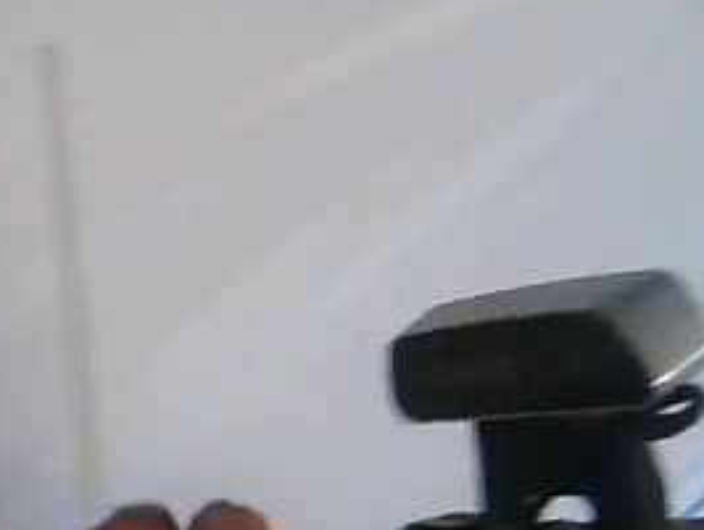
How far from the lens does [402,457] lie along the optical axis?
73.43 inches

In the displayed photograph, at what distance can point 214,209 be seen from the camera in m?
1.295

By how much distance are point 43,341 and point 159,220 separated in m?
0.168

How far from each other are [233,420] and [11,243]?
47.9 centimetres

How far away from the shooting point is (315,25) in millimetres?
1220

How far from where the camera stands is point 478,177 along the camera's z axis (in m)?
1.550

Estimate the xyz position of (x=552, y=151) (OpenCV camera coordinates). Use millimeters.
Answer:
(238, -137, 1613)

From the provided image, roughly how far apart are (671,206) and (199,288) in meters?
0.820

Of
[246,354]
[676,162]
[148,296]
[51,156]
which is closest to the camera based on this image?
[51,156]

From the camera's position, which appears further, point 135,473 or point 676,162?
point 676,162

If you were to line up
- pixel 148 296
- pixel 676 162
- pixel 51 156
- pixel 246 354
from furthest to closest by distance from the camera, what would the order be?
pixel 676 162 > pixel 246 354 > pixel 148 296 > pixel 51 156

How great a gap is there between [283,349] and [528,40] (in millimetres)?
441

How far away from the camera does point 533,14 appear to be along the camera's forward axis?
1.423 metres

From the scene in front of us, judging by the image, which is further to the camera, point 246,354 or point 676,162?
point 676,162

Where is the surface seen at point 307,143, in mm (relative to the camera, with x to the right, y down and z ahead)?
(-45, -123, 1320)

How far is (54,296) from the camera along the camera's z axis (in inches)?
48.44

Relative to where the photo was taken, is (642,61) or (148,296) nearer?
(148,296)

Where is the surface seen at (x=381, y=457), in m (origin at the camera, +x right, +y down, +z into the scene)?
(0.039, 0.268, 1.833)

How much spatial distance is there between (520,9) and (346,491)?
2.467 feet

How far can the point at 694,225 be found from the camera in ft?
6.509

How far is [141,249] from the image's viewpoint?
1263mm

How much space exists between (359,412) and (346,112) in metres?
0.530

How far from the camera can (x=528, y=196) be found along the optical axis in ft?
5.392
